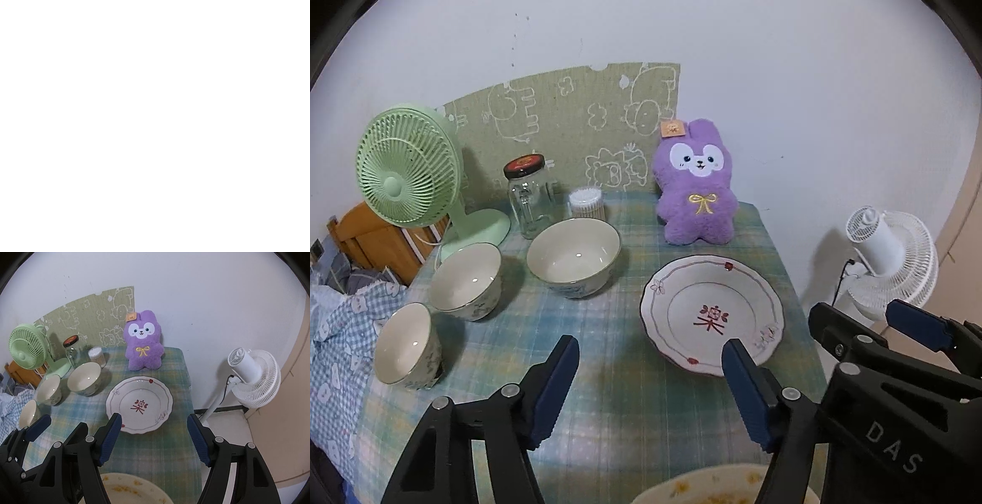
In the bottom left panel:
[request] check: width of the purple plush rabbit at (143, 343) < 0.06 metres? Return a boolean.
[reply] false
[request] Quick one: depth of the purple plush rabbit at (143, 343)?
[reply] 0.373 metres
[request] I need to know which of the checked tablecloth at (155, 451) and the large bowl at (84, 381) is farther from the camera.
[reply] the large bowl
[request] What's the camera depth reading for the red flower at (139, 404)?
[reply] 0.326 metres
